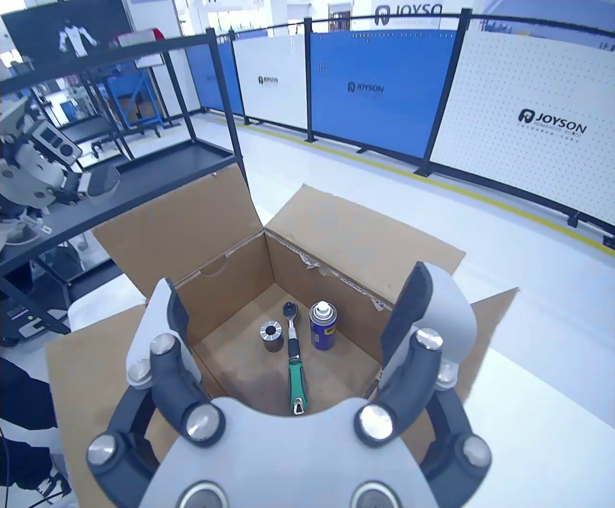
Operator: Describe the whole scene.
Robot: A two-fingered gripper is held over an open cardboard box containing a green-handled ratchet, a blue spray can and a short metal cylinder. Around it is a bright indoor space with a pale floor, a dark metal rack on the left, and blue and white partition panels marked JOYSON. Part of a person's dark clothing shows at the lower left.
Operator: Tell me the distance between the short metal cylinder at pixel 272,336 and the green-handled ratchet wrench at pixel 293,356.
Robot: roughly 0.050m
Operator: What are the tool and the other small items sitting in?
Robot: An open cardboard box
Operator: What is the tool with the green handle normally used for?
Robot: Turning nuts and bolts
